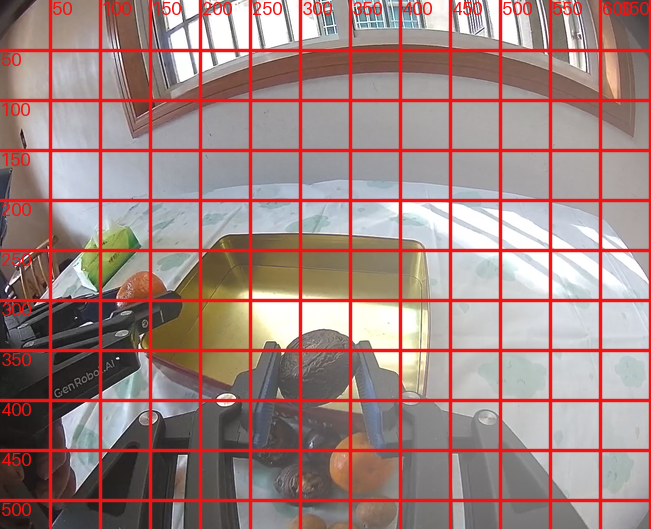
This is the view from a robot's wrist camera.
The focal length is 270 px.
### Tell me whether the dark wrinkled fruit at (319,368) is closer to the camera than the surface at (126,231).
Yes

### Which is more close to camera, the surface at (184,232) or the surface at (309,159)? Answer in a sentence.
When the surface at (184,232) and the surface at (309,159) are compared by distance to the camera, the closer is the surface at (184,232).

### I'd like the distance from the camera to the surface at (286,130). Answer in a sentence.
In camera coordinates, the surface at (286,130) has a depth of 59.2 cm.

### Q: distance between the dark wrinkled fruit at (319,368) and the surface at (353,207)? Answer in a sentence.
The distance of the dark wrinkled fruit at (319,368) from the surface at (353,207) is about 35.6 cm.

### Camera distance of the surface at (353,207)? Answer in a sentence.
The depth of the surface at (353,207) is 42.4 cm.

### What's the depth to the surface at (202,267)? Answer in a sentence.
Judging by eye, the surface at (202,267) is 27.9 cm from the camera.

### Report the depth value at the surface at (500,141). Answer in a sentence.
Looking through the camera, the surface at (500,141) is about 44.8 cm away.

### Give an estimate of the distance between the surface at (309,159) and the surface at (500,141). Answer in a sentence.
The distance separating the surface at (309,159) and the surface at (500,141) is roughly 45.7 cm.

